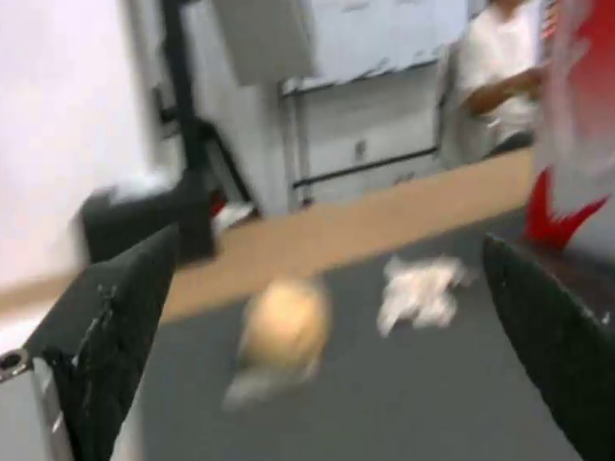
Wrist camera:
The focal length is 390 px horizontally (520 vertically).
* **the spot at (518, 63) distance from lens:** 2.20 m
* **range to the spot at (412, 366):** 0.37 m
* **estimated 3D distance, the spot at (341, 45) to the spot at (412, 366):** 2.83 m
